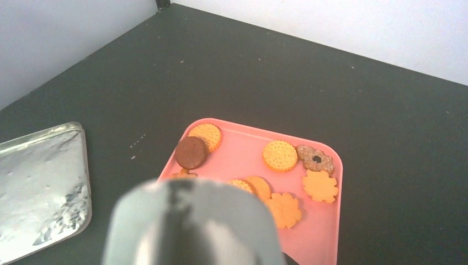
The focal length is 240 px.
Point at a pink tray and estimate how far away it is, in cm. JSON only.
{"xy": [309, 240], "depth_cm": 25.9}
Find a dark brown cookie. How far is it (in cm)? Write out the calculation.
Location: (190, 154)
Opposite edges: (182, 139), (200, 166)
Span in the image = sqrt((200 - 182)**2 + (166 - 139)**2) = 32 px
Actual span ~ 4.5 cm
Distance = focal length * actual span / span in the image = 240 * 4.5 / 32 = 33.8 cm
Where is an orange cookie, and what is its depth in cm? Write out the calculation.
Location: (280, 154)
Opposite edges: (262, 156), (297, 156)
Span in the image = 297 - 262 = 35 px
Actual span ~ 4.6 cm
Distance = focal length * actual span / span in the image = 240 * 4.6 / 35 = 31.5 cm
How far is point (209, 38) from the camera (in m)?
0.526
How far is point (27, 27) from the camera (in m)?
0.453
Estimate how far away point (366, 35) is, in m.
0.458
